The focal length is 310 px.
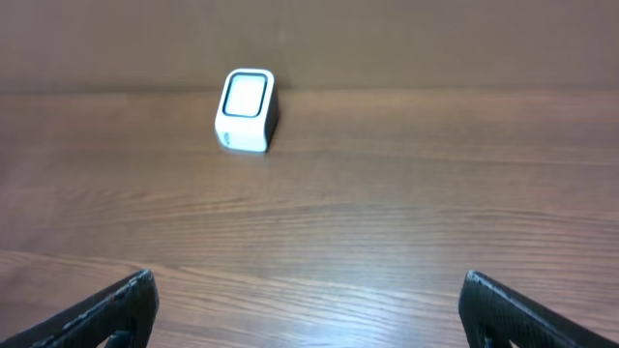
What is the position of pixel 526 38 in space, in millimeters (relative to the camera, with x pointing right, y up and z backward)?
(348, 213, -491)

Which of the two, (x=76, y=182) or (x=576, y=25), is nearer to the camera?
(x=576, y=25)

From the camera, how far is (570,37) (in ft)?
1.582

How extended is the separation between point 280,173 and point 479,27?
0.393m

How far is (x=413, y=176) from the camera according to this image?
19.24 inches

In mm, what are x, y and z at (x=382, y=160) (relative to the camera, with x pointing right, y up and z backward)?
(124, 19, -513)

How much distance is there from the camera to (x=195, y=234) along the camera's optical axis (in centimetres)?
48.5

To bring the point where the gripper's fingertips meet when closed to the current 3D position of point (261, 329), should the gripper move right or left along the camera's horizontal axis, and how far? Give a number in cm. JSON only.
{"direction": "left", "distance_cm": 5.7}

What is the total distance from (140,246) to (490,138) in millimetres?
585

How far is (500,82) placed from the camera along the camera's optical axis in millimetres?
562

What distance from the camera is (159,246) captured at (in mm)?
484

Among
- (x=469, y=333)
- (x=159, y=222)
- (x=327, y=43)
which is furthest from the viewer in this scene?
(x=327, y=43)

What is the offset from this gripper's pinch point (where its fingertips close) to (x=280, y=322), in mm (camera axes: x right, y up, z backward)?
(-33, -156, -304)

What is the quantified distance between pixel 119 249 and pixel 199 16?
413mm

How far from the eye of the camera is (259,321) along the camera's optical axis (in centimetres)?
40.3

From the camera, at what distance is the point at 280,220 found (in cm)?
47.9

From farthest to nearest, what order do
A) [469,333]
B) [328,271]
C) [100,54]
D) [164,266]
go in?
[100,54], [164,266], [328,271], [469,333]

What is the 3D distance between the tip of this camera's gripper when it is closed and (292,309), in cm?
34.3

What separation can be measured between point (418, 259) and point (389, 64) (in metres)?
0.346

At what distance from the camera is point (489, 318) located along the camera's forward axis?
8.0 cm

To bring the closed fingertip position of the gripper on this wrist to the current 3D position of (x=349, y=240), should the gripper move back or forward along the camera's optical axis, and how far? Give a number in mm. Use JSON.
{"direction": "forward", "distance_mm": 351}

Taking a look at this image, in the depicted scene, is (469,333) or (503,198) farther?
(503,198)

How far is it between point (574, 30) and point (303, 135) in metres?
0.450

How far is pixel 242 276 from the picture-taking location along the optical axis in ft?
1.438

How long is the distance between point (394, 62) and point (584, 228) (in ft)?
1.232

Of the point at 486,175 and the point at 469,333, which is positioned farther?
the point at 486,175

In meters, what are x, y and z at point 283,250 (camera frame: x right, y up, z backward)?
(-0.033, -0.113, -0.452)
